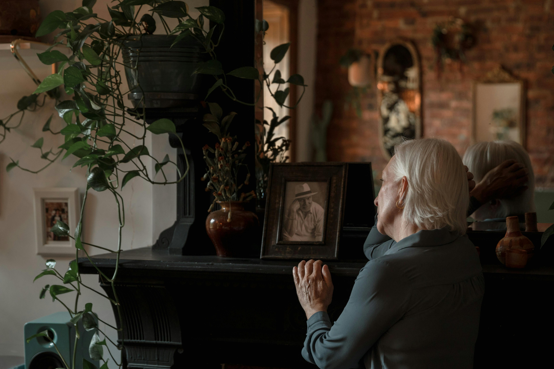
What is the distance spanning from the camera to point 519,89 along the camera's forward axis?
227cm

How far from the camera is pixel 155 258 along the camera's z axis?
83.3 inches

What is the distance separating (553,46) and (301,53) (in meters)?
0.94

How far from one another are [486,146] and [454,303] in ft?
2.78

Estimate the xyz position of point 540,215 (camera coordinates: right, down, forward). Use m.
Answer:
(0.89, 0.10, 2.02)

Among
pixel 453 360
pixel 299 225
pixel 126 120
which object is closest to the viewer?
pixel 453 360

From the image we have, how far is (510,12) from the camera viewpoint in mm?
2230

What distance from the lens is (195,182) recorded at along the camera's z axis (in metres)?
2.24

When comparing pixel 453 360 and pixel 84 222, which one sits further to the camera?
pixel 84 222

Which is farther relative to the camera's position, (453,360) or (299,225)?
(299,225)

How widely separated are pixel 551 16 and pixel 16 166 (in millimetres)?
2251

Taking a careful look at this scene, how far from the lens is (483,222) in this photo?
2047 mm

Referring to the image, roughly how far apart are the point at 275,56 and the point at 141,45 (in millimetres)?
499

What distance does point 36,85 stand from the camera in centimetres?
268

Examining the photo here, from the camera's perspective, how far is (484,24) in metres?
2.39

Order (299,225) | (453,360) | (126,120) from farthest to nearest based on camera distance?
(126,120)
(299,225)
(453,360)

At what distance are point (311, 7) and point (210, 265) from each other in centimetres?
102

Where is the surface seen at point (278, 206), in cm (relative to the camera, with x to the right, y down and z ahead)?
(1, 7, 206)

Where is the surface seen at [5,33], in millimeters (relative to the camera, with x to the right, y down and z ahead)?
(-1098, -611, 2531)

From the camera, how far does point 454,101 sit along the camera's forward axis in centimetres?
260

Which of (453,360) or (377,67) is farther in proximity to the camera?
(377,67)

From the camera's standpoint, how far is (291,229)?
2020 millimetres

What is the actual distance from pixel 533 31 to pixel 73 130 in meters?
1.67
